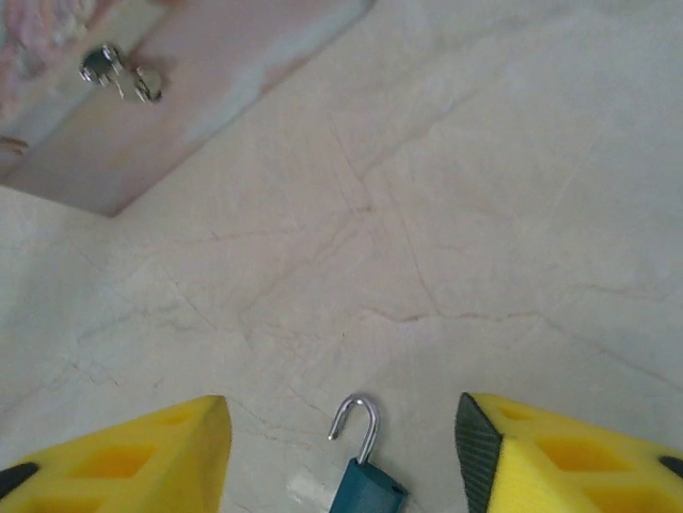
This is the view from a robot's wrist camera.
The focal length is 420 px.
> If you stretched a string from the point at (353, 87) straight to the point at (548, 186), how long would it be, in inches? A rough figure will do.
I'd say 4 inches.
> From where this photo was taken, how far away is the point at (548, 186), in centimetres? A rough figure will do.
Around 15 centimetres.
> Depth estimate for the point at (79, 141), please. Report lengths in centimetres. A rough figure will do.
It's roughly 23 centimetres from the lens.
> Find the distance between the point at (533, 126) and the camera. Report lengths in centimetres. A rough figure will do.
About 16 centimetres from the camera.
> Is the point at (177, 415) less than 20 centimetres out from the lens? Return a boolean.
True
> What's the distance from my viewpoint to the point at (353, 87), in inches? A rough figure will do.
It's 8 inches away.
